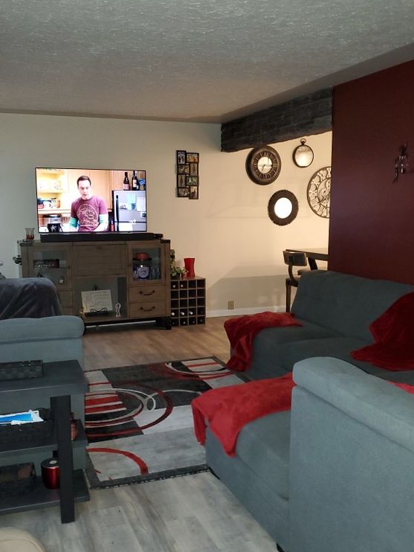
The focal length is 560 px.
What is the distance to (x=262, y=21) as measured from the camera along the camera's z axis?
2.87 meters

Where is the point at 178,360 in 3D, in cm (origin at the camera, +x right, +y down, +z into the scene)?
(-25, 75, 493)

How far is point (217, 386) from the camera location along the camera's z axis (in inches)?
165

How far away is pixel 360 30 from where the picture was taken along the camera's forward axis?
3097 millimetres

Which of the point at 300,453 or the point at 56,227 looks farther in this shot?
the point at 56,227

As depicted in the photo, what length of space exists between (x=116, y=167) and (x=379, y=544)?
5388mm

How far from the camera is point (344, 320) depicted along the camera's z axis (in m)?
4.12

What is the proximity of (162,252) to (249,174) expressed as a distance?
62.4 inches

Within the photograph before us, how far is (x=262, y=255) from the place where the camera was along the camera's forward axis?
7.11 m

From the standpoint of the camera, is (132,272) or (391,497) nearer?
(391,497)

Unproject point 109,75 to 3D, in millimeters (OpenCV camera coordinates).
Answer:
(-693, -1421, 4030)

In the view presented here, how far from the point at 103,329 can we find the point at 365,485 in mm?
4866

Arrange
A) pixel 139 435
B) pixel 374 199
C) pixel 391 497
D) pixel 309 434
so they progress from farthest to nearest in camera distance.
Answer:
pixel 374 199 > pixel 139 435 > pixel 309 434 > pixel 391 497

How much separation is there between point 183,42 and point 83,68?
3.07 feet

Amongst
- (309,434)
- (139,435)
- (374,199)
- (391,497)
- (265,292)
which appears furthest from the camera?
(265,292)

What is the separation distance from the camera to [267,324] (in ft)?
14.2

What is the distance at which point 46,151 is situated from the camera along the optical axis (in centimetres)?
607

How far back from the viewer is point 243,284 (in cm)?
708

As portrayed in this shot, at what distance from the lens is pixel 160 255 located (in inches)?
244

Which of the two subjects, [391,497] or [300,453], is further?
[300,453]

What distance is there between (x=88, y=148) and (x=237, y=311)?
265cm

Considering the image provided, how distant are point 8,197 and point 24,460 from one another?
155 inches

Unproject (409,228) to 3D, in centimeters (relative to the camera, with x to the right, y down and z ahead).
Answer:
(146, -34, 405)
